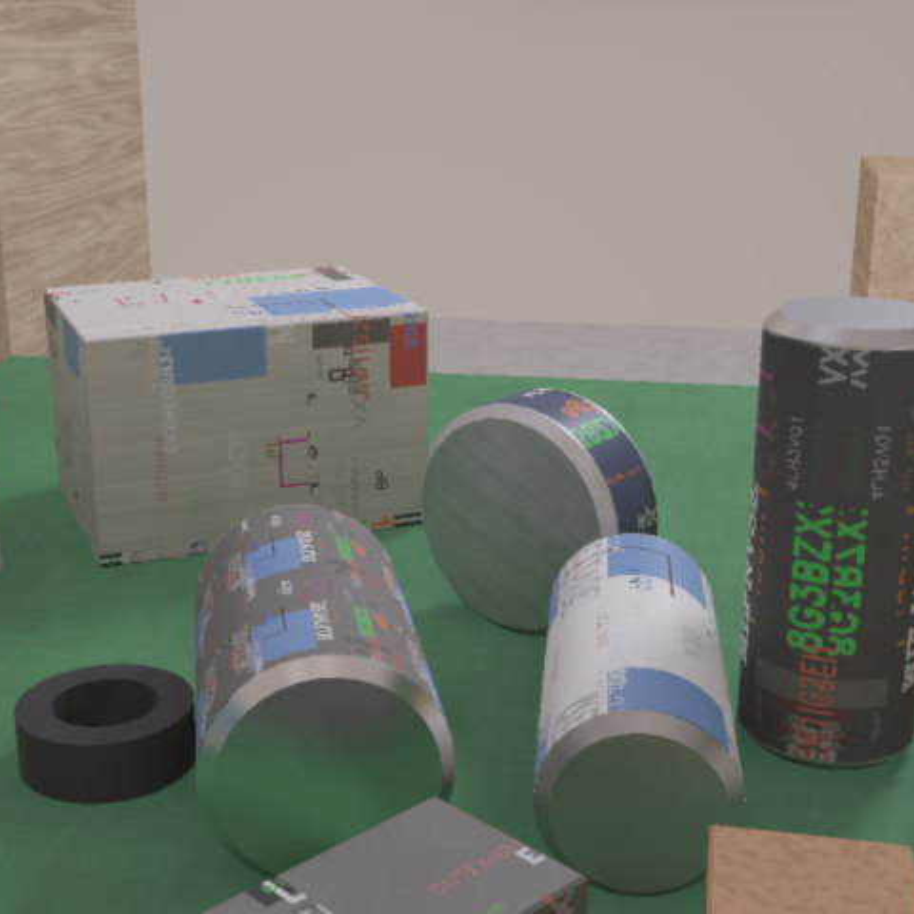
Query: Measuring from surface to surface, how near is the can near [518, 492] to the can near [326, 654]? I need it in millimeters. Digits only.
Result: 55
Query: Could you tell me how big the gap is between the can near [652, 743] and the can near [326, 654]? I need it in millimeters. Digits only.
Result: 20
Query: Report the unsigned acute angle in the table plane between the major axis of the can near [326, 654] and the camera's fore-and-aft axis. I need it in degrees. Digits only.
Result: 10
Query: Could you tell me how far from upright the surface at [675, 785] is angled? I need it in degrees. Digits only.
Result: 0
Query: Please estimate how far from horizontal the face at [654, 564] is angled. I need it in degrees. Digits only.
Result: 13
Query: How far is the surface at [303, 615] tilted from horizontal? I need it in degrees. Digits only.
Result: 6
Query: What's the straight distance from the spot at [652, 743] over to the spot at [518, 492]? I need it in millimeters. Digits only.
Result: 165
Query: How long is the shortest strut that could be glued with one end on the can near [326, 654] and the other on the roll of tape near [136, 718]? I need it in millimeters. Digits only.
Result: 4
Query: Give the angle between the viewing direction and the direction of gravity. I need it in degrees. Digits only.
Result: 72
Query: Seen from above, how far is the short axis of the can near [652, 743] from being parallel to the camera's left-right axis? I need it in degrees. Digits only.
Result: 5
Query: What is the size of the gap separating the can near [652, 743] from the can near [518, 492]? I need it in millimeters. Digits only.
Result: 8
